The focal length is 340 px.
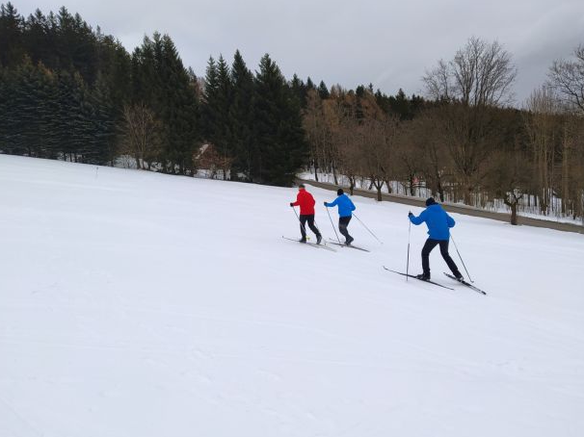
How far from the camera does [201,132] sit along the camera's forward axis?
40.0 metres

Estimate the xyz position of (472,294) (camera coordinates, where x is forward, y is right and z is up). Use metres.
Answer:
(7.24, 3.82, -1.60)

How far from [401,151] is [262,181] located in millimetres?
15552

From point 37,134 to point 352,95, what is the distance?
49601 millimetres

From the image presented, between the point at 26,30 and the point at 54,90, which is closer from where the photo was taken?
the point at 54,90

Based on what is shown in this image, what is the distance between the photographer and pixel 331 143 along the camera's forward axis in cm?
5016

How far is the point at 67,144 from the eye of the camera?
40.0 meters

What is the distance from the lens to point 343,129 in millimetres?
43819

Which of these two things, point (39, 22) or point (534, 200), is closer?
point (534, 200)

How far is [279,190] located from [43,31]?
216 feet

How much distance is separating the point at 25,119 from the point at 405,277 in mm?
46304

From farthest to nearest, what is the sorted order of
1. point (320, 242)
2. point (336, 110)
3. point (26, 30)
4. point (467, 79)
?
point (26, 30), point (336, 110), point (467, 79), point (320, 242)

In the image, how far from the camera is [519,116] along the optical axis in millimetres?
46879

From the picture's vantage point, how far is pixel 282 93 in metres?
39.1

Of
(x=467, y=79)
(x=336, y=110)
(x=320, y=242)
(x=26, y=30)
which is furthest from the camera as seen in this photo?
(x=26, y=30)

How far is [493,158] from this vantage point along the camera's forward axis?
30721mm

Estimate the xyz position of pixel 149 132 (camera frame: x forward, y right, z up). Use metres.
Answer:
(37.12, -15.30, 9.28)

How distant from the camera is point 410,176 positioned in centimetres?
4014

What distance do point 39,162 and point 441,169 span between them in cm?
4089

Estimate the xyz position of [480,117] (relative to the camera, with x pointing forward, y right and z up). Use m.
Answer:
(33.55, 18.40, 9.83)

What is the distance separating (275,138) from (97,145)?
2165 centimetres

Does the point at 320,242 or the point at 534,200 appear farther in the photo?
the point at 534,200

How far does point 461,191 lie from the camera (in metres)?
40.0
